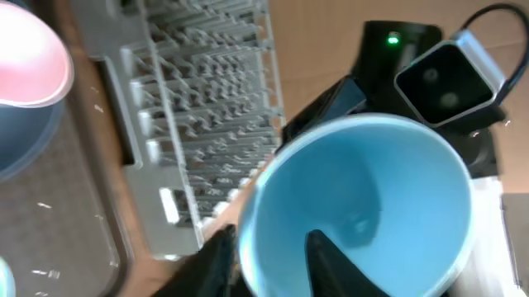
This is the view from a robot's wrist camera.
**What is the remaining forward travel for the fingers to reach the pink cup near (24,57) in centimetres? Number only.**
15.2

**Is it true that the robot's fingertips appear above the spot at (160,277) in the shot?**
yes

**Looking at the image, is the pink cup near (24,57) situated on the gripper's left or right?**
left

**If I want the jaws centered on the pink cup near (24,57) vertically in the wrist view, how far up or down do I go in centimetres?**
up: 4.4

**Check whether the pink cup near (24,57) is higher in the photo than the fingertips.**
yes

